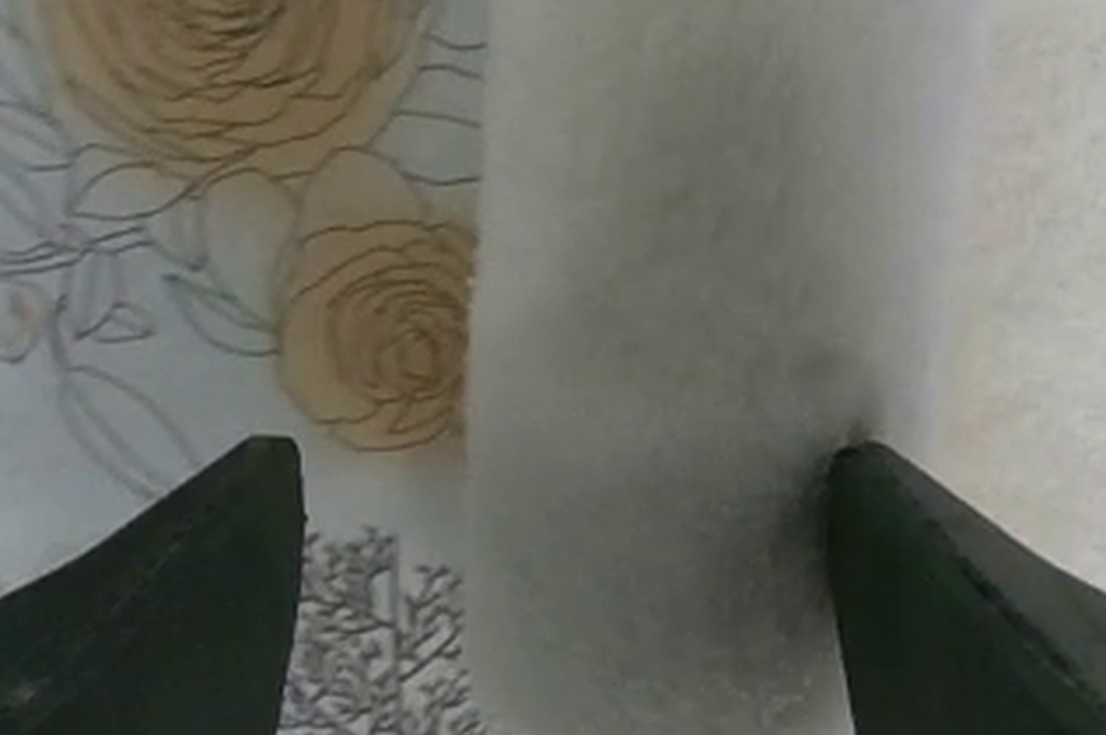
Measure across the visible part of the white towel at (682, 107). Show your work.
Real size ≈ 5.0 cm
Edges: (487, 94), (965, 128)
Size in the image = √((965 - 487)² + (128 - 94)²) = 479 px
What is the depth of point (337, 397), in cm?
16.9
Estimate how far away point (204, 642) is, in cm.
11.1
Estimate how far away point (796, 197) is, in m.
0.148
